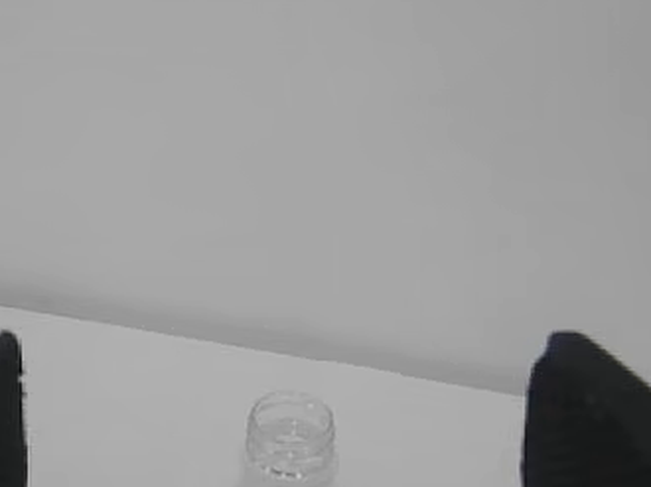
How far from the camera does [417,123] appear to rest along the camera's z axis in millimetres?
587

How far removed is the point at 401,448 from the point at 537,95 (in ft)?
0.735

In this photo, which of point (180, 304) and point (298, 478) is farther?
point (180, 304)

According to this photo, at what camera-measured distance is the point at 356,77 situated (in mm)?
578

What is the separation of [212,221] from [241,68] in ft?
0.371

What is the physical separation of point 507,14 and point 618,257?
0.169 metres

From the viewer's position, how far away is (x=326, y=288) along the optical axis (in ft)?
2.153

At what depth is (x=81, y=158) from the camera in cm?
63.6

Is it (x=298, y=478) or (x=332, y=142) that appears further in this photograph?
(x=332, y=142)

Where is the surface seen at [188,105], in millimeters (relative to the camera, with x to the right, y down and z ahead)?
(-87, -87, 604)

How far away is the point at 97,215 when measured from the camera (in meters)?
0.656

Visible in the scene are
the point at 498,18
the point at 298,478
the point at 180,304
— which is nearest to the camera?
the point at 298,478

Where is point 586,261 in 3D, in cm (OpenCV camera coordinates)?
(16.2, 1.0, 61.3)

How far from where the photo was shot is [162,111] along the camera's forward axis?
0.608 meters

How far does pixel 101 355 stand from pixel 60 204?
107 millimetres

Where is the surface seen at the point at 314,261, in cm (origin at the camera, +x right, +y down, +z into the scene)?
(-0.7, 1.2, 64.7)

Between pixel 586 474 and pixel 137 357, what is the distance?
0.570m

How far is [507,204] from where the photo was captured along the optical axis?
1.982ft

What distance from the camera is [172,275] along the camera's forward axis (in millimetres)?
671

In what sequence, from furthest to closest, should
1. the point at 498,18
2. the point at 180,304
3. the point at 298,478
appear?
1. the point at 180,304
2. the point at 498,18
3. the point at 298,478

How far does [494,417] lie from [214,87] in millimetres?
271

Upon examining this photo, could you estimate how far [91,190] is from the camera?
0.647 m
